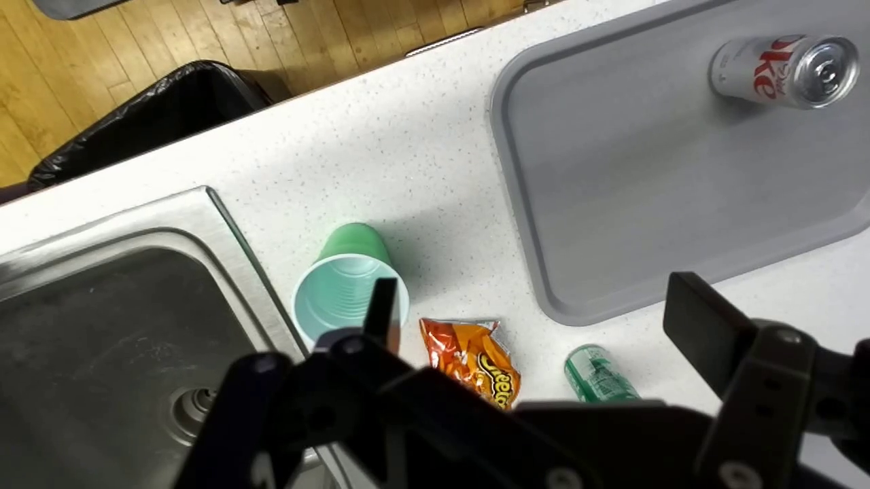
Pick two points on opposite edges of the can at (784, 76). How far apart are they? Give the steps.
Actual size: about 5.7 cm
Edges: (784, 35), (784, 105)
Size in pixels = 105 - 35 = 70 px
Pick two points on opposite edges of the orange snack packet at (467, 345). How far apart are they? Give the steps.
Actual size: about 11.7 cm
Edges: (423, 318), (519, 377)
Size in pixels = sqrt((519 - 423)^2 + (377 - 318)^2) = 113 px
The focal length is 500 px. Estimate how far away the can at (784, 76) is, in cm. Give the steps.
Depth = focal length * actual size / size in pixels = 500 * 5.7 / 70 = 40.7 cm
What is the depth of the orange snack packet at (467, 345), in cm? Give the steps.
Depth = focal length * actual size / size in pixels = 500 * 11.7 / 113 = 51.8 cm
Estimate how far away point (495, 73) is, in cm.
45.4
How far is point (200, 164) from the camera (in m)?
0.45
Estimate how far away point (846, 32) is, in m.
0.48
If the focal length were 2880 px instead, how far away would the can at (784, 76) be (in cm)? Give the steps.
Depth = focal length * actual size / size in pixels = 2880 * 5.7 / 70 = 234.5 cm
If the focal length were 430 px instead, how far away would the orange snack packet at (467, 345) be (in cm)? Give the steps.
Depth = focal length * actual size / size in pixels = 430 * 11.7 / 113 = 44.5 cm
